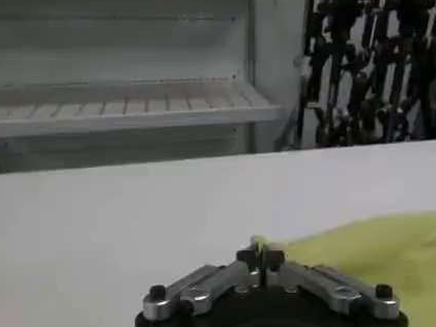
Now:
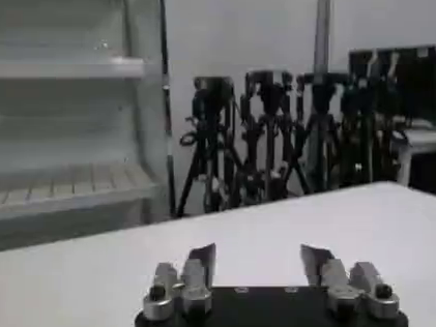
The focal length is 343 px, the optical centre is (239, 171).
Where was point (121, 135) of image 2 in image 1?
[233, 48]
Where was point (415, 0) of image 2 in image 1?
out of view
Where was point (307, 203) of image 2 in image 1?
out of view
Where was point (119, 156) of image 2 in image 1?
[227, 72]
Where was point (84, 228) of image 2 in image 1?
[188, 146]
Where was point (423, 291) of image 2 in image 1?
out of view
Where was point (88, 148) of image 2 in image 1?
[197, 62]
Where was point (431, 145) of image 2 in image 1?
out of view
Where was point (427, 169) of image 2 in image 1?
out of view
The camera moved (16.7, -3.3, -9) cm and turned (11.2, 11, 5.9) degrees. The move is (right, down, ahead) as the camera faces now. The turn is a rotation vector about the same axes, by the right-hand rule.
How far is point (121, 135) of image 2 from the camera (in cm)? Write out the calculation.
Same point in image 1: (233, 48)
Lens distortion: small
Corrected for the turn = (233, 48) rotated by (-11.2, -11, -5.9) degrees = (159, 122)
Shift in x = 159 - 121 = 38 px
Pixels from centre = 159 - 239 = -80 px
Depth = (focal length × move right - pixels from centre × move ahead) / shift = (343 × 16.7 - (-80) × (-9)) / 38 = (5728.1 - 720) / 38 = 5008.1 / 38 = 131.8 cm
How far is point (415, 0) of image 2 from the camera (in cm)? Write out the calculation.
Same point in image 1: out of view, so can't triangulate
Estimated depth ≈ 214.3 cm
